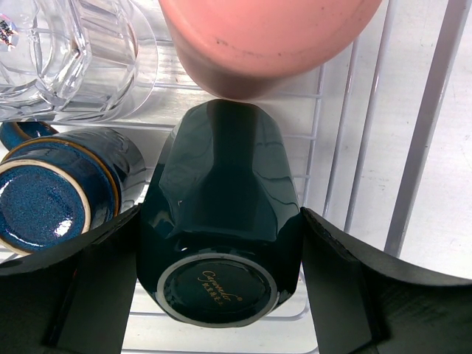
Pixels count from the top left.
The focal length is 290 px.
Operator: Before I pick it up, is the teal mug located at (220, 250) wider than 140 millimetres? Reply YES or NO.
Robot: NO
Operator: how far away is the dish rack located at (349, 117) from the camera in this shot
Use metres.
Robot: 0.226 metres
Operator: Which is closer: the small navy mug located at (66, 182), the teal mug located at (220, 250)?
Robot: the teal mug
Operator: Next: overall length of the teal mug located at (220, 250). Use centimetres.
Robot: 11.4 centimetres
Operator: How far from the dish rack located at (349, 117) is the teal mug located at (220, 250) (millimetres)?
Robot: 177 millimetres
